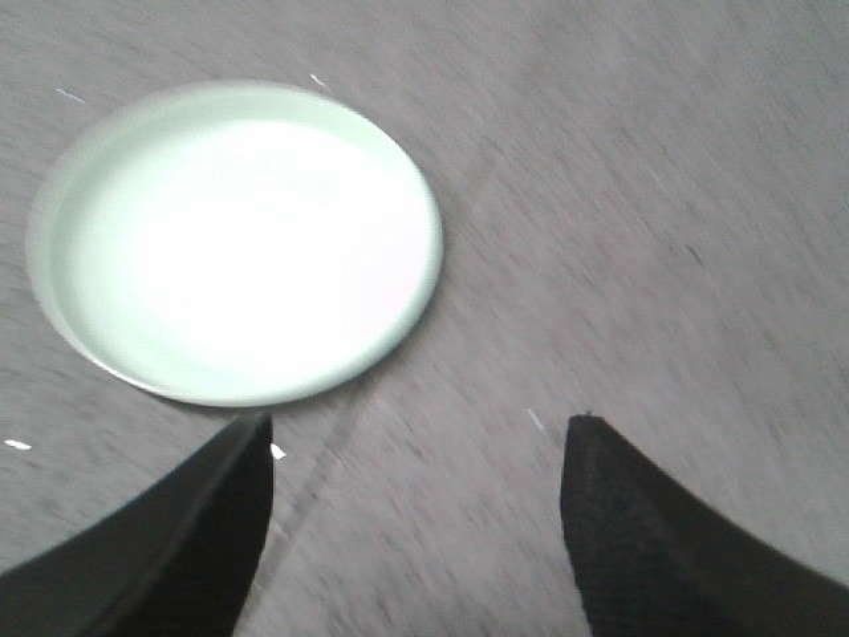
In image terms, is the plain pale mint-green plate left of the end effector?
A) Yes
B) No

A

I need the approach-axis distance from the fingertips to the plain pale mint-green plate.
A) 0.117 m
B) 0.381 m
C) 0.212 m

C

